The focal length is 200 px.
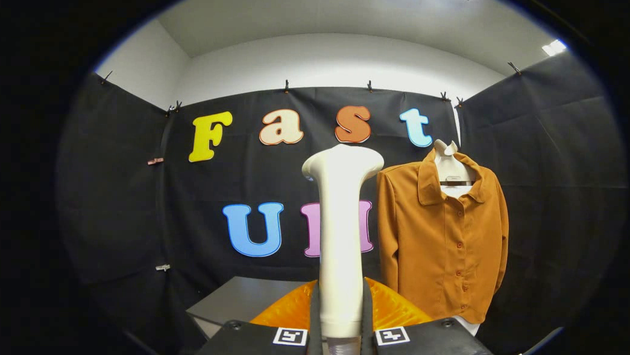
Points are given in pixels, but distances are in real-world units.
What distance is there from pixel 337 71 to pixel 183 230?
147.4 centimetres

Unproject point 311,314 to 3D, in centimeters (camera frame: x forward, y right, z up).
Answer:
(8.0, -0.5, -8.2)

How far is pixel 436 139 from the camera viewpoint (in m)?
1.07

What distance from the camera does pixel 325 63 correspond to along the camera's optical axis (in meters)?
1.19

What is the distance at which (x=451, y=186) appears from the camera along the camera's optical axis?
0.43 m

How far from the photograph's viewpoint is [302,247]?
0.94 metres

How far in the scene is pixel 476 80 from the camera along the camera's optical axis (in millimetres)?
1216

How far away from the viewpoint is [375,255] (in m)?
0.91

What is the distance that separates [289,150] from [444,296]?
0.98 meters

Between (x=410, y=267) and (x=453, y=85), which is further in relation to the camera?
(x=453, y=85)

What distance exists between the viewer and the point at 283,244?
0.94 m

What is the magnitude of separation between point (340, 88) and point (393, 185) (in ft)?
3.06

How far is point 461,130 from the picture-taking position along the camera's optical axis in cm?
110.9

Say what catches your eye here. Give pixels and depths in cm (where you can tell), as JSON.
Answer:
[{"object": "orange-brown buttoned shirt", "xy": [444, 241], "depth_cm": 39.3}, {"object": "white mannequin hanger", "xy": [451, 165]}, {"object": "white garment steamer", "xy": [340, 235], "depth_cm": 12.9}]

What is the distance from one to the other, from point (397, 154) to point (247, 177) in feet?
2.70

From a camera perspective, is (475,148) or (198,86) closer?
(475,148)

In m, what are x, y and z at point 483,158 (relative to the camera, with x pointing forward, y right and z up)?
(0.870, 1.007, 0.166)
